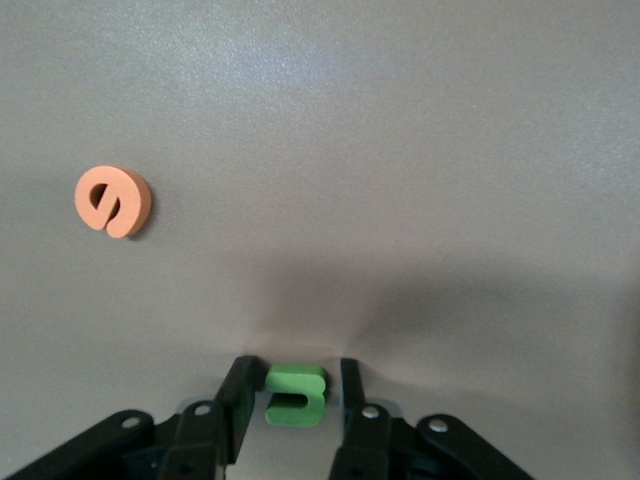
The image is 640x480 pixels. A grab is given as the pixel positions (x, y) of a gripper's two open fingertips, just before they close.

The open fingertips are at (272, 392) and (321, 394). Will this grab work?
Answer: No

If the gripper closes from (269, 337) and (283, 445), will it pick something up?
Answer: Yes

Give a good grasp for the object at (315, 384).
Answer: [[240, 390], [354, 395]]

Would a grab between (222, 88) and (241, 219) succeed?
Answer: No

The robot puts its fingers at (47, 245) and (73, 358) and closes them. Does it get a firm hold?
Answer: No

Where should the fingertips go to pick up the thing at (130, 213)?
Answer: [[107, 137], [127, 261]]

